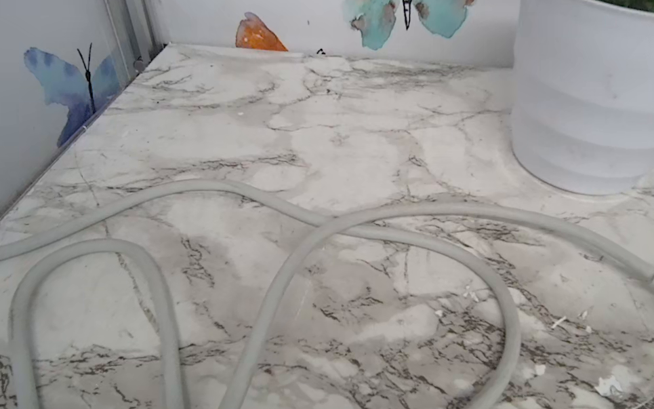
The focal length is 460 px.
What's nearer the camera in this picture, the spot at pixel (618,384) or the spot at pixel (142,115)? Answer: the spot at pixel (618,384)
Depth check: which is nearer the camera, the spot at pixel (56,1) or the spot at pixel (175,273)? Answer: the spot at pixel (175,273)
the depth at the spot at pixel (568,118)? Answer: 10.1 in
What's nearer the camera in this picture, the spot at pixel (392,166) or the spot at pixel (274,389)? Answer: the spot at pixel (274,389)
What is the true 3D distance from the spot at pixel (568,118) to the spot at pixel (618,384)? Answer: 5.3 in
Please compute the straight-line distance between the spot at pixel (392,166) and the spot at pixel (274,389). Answer: 6.7 in
